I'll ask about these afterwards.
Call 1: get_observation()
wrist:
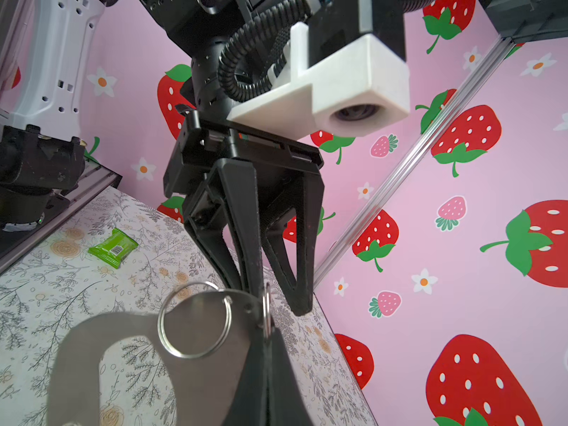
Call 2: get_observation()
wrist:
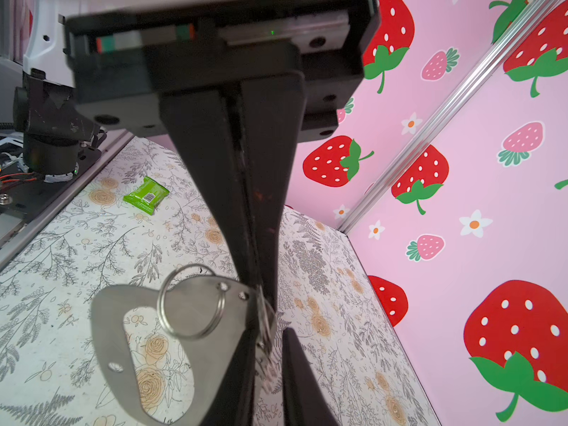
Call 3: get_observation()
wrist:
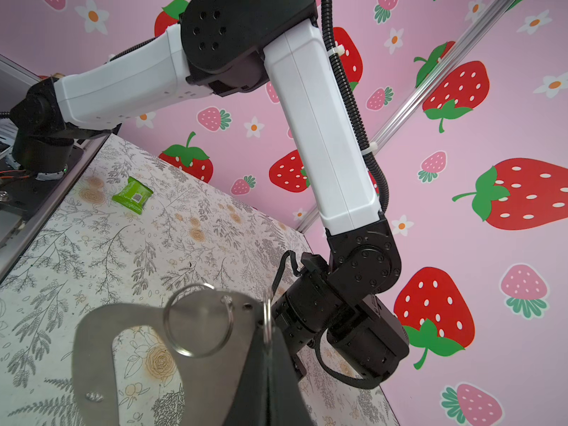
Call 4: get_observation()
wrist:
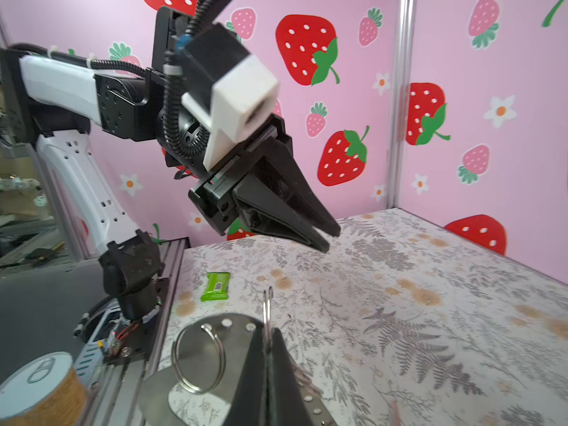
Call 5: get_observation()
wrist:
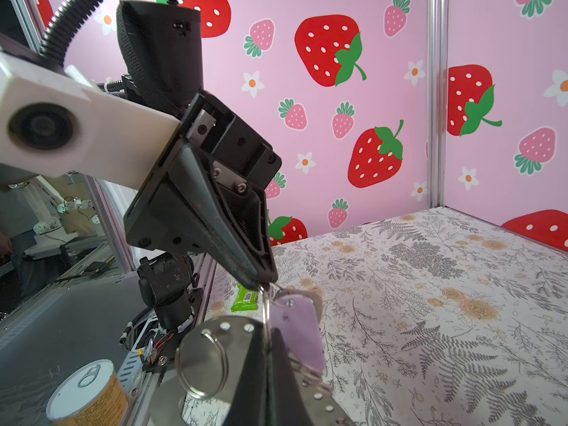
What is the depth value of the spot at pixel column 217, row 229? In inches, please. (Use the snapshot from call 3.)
Approximately 23.2in.
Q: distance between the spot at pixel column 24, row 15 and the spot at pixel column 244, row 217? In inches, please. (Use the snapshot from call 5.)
Approximately 32.2in.
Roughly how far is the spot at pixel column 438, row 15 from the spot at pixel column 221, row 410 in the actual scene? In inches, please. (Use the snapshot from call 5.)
Approximately 38.1in.
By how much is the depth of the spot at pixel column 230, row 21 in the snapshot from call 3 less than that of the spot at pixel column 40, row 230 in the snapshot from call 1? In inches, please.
6.3in.
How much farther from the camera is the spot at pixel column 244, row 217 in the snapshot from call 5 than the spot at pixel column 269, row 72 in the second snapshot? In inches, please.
3.4in.
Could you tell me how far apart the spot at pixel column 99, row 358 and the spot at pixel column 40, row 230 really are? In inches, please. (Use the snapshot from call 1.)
Approximately 8.9in.
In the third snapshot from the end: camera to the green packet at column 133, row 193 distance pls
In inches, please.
Approximately 17.6in.
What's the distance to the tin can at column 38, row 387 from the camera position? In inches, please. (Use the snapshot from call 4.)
Approximately 10.4in.
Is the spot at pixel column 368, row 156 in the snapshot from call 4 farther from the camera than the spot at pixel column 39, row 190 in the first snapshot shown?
Yes.
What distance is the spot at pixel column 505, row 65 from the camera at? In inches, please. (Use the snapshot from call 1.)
Approximately 29.0in.
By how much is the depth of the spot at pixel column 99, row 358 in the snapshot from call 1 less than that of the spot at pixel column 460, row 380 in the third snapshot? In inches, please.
9.8in.
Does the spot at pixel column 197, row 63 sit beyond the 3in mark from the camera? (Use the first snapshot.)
Yes.
